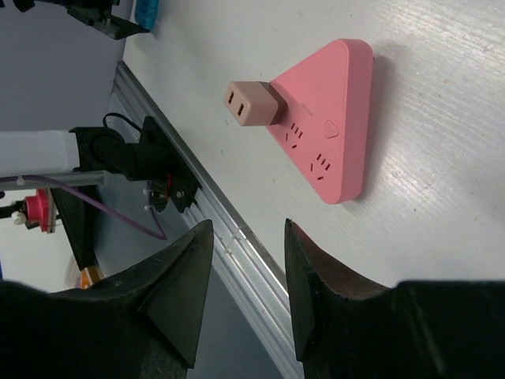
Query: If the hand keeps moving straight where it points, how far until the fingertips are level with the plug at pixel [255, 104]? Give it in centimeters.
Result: 14.8 cm
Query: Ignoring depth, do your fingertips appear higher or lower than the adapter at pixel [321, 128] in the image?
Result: lower
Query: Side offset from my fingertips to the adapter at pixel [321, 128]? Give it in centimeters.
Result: right 5.8 cm
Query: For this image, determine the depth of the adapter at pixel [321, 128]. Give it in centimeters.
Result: 26.5 cm
